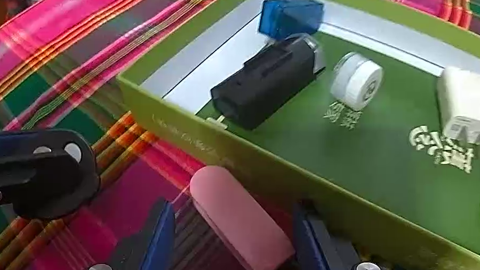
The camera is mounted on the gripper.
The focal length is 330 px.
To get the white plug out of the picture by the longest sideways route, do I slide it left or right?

left

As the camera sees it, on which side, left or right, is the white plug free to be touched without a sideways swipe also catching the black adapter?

right

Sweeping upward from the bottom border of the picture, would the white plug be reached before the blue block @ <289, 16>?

yes

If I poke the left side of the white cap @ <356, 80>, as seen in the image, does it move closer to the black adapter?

no

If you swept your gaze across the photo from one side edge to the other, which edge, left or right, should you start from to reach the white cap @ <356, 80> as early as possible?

right

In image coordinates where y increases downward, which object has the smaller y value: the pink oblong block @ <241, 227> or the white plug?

the white plug

